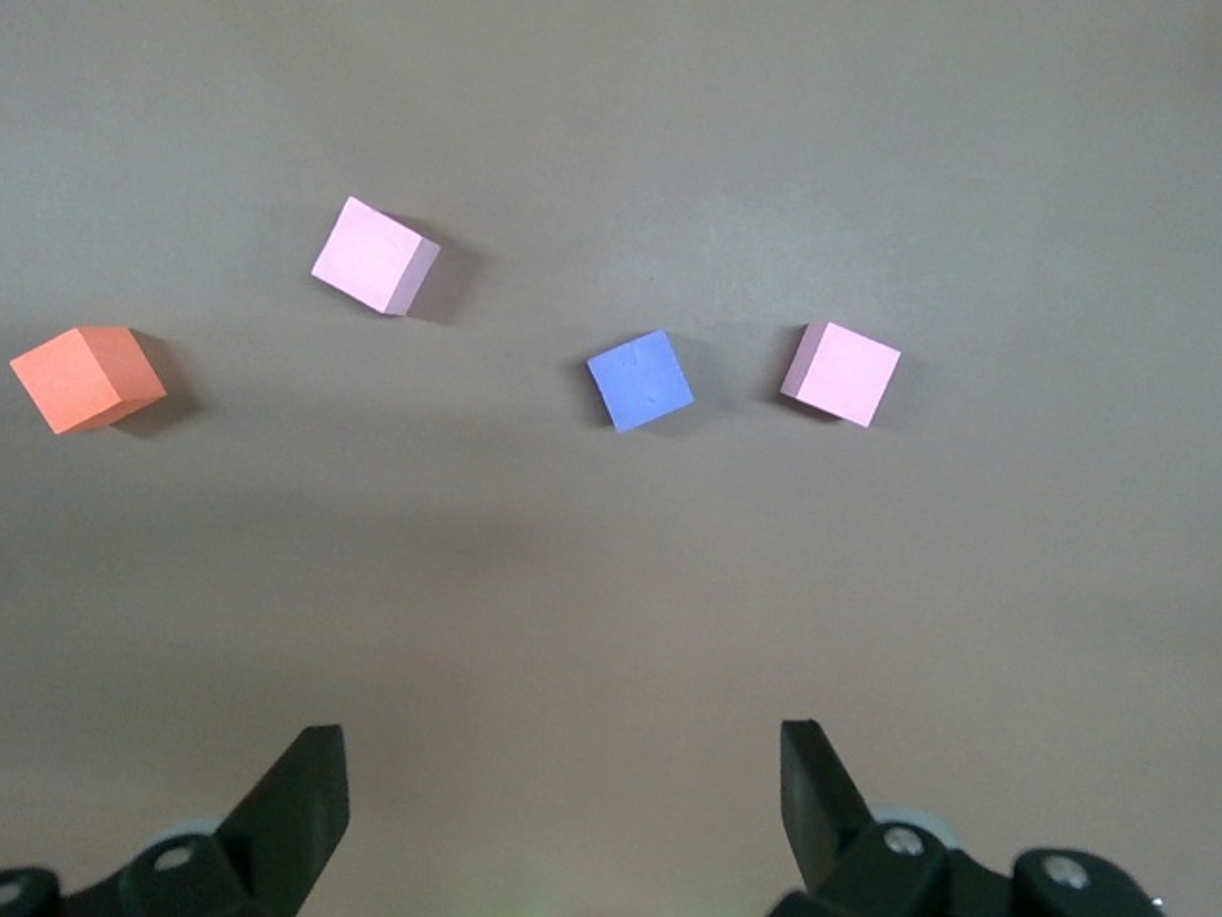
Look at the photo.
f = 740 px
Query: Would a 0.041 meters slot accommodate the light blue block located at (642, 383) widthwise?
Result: No.
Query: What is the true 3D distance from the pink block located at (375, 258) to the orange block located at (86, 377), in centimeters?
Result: 23.7 centimeters.
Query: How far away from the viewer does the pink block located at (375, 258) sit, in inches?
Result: 20.8 inches.
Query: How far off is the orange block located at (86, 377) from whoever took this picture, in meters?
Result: 0.545 meters.
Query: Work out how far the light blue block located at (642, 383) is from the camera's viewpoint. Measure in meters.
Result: 0.538 meters.
